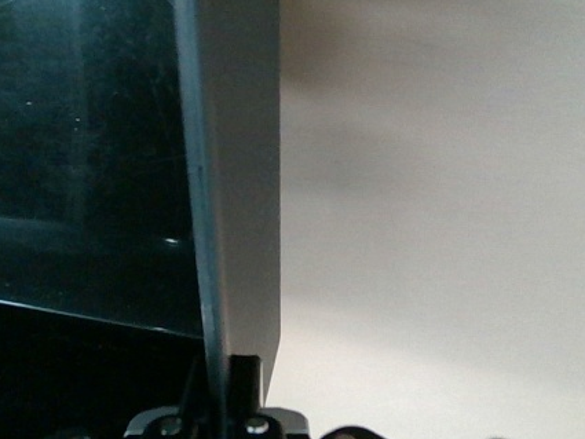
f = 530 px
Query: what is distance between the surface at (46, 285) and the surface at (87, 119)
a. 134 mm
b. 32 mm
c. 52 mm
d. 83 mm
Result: d.
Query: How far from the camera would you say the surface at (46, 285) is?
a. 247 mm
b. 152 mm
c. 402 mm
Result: a.
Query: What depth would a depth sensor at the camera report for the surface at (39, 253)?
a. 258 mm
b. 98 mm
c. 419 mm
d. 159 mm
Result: a.
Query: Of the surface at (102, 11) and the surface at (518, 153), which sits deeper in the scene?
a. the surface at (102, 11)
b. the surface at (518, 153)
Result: b.
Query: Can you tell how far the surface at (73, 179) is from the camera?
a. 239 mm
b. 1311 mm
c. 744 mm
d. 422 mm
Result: a.
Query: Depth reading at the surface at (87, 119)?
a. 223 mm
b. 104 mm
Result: a.
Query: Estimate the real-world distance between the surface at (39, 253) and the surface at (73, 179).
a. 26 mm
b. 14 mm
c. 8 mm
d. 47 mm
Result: d.
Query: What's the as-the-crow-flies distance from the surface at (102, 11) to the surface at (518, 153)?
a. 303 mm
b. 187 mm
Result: b.
